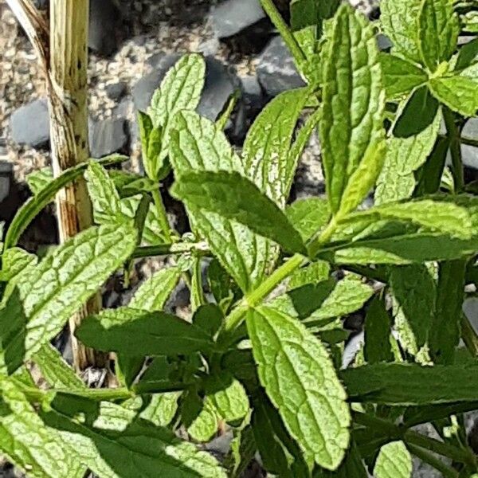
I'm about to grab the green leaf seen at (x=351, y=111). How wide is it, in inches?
approximately 0.3 inches
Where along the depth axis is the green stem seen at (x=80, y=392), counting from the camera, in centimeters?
approximately 23.7 centimeters
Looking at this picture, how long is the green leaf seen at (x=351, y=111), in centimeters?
approximately 2.8 centimeters
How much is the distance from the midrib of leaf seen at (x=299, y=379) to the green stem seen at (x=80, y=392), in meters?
approximately 0.037 meters
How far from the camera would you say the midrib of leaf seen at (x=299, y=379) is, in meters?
approximately 0.219 meters
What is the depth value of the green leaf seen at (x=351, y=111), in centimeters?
approximately 21.8 centimeters
